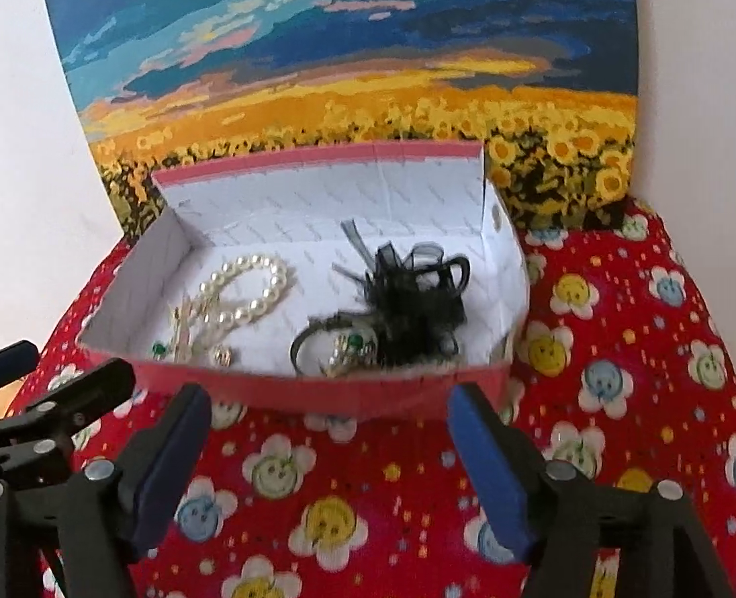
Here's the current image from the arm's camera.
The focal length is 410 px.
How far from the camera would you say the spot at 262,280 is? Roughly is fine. 32 centimetres
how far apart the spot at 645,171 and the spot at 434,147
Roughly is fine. 23 centimetres
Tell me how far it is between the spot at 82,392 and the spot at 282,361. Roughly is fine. 15 centimetres
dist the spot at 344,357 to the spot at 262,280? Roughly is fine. 11 centimetres
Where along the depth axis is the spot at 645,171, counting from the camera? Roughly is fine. 31 centimetres
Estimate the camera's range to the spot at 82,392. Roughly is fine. 12 centimetres
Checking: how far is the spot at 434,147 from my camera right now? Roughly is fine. 26 centimetres
